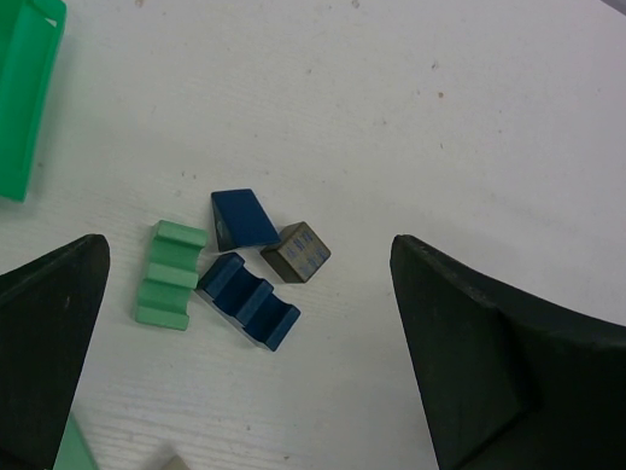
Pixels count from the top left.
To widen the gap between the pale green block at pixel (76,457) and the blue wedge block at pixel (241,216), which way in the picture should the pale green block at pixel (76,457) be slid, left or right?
left
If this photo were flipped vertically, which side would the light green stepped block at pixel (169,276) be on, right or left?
left
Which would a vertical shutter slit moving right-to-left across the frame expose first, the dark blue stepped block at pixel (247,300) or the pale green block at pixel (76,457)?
the dark blue stepped block
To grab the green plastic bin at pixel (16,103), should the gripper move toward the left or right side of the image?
left
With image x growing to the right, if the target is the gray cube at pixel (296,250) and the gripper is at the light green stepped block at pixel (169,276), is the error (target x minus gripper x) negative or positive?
positive
